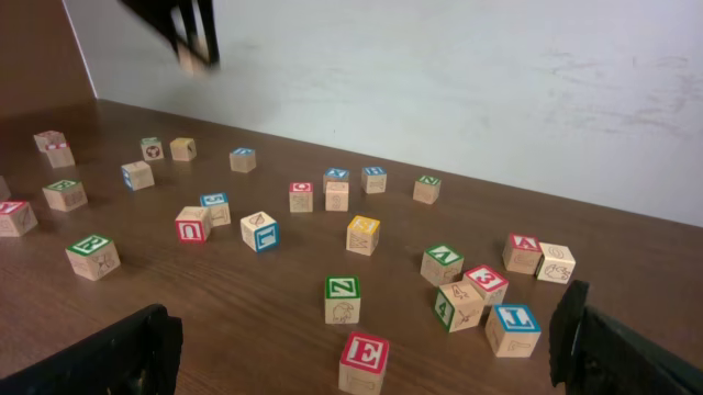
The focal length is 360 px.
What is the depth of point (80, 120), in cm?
78.9
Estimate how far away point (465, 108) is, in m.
0.573
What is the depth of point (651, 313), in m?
0.352
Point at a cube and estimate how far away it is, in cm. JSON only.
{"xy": [513, 330], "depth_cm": 28.3}
